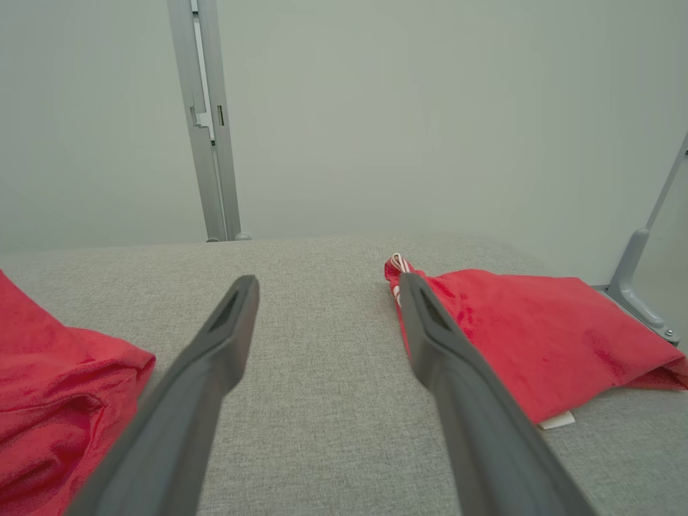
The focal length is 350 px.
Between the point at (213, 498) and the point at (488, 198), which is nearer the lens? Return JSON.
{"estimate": "point at (213, 498)"}

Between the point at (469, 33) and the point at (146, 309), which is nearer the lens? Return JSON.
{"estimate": "point at (146, 309)"}

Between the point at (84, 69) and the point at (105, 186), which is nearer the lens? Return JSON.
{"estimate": "point at (84, 69)"}

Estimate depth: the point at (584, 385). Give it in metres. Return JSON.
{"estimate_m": 0.240}

